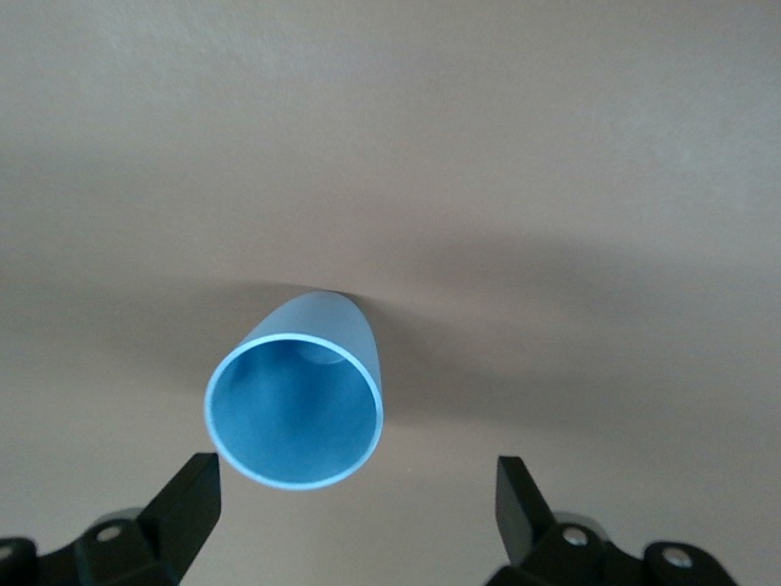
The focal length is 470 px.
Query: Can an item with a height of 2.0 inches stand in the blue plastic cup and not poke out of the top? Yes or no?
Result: Yes
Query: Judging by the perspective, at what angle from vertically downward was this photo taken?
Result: About 17°
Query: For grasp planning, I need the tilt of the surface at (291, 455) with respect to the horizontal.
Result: About 86°
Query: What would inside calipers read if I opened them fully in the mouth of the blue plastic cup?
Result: About 2.9 inches
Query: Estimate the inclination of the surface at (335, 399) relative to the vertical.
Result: About 8°
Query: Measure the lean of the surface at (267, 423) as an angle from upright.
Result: About 7°
